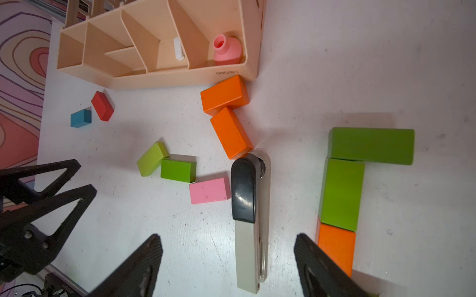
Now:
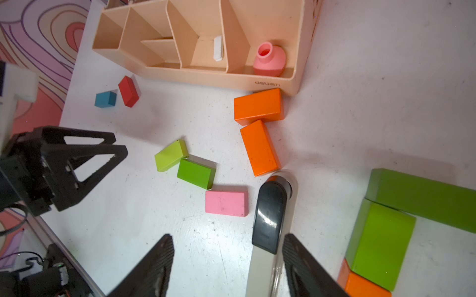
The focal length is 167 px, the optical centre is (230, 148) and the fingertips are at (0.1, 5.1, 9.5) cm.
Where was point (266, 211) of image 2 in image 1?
[239, 186]
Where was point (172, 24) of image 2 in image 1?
[130, 32]
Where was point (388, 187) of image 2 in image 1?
[342, 142]
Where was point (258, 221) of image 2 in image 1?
[234, 196]
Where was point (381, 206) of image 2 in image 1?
[338, 160]
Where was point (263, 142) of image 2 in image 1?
[232, 127]
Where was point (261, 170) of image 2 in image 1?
[233, 152]
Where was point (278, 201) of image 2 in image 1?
[247, 174]
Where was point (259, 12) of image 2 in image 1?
[207, 8]
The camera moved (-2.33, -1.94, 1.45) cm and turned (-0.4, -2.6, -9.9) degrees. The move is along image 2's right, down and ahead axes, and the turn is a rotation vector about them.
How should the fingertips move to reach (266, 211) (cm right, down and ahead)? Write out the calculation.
Match in image 1: (239, 186)
Lens distortion: small
With the camera's turn undone = (239, 186) rotated by (0.4, 2.6, 9.9) degrees = (240, 187)
Shift in x = 240 - 266 = -26 px
Pixels from centre = 240 - 230 = 10 px
Depth = (focal length × move right - pixels from centre × move ahead) / shift = (167 × (-2.33) - 10 × 1.45) / (-26) = (-389.11 - 14.5) / (-26) = -403.61 / (-26) = 15.5 cm
Right of the camera ≈ 3.3 cm
Down from the camera ≈ 5.5 cm
From the fingertips = (right, down, depth) - fingertips = (3.3, 5.5, 15.5) - (0.1, 5.1, 9.5) = (3.2, 0.4, 6.0) cm
Between the fingers? no
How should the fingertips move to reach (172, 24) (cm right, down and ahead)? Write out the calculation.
Match in image 1: (130, 32)
Lens distortion: small, but non-square pixels can throw off triangulation
Depth by eye ≈ 21.8 cm
Right of the camera ≈ -7.6 cm
Down from the camera ≈ -15.1 cm
From the fingertips = (right, down, depth) - fingertips = (-7.6, -15.1, 21.8) - (0.1, 5.1, 9.5) = (-7.7, -20.2, 12.3) cm
Between the fingers? no
